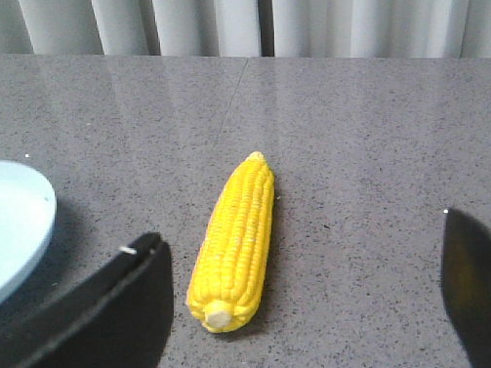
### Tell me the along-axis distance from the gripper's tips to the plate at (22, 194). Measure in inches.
roughly 11.1 inches

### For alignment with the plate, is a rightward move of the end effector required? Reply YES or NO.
NO

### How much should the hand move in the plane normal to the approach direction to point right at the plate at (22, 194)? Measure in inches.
left by 9.9 inches / down by 5.2 inches

